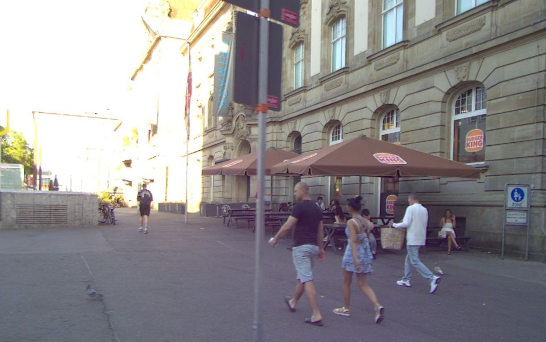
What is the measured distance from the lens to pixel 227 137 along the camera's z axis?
3210 cm

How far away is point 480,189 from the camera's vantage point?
48.8 ft

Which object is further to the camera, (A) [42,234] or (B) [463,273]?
(A) [42,234]

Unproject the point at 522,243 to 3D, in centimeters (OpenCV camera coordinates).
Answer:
(697, 199, 1298)

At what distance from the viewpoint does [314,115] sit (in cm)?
2383

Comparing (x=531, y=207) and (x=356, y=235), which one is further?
(x=531, y=207)

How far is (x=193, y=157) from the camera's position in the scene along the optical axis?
42821mm

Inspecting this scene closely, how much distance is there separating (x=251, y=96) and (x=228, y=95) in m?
0.21

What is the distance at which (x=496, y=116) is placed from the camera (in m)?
14.6

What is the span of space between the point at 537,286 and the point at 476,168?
6.75 m

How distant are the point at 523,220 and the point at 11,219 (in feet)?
58.0

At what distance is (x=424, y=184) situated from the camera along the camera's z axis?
16966 mm

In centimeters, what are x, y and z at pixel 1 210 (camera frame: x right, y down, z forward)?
(-1059, 147, 1640)

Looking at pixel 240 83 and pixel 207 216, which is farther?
pixel 207 216

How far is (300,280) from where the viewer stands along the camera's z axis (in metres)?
5.75

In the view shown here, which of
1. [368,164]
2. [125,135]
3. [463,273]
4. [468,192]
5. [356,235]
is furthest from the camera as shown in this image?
[125,135]

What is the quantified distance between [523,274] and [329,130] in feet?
47.0

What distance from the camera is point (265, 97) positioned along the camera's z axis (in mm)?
3260

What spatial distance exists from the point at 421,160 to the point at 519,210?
3.04 m

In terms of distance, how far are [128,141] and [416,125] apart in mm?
45184

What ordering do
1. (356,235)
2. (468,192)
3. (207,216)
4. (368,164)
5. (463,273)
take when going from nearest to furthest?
(356,235) → (463,273) → (368,164) → (468,192) → (207,216)

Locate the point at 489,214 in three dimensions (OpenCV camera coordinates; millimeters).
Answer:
(6603, 1321, 14139)

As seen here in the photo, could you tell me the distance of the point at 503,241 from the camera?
540 inches
